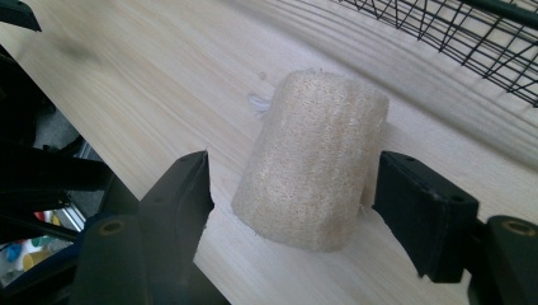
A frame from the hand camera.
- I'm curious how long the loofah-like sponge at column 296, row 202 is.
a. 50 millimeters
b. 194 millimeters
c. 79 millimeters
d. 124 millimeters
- c. 79 millimeters
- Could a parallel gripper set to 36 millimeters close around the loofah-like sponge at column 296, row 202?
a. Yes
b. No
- b. No
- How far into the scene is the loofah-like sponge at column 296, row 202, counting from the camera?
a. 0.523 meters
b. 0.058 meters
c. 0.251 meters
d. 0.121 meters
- d. 0.121 meters
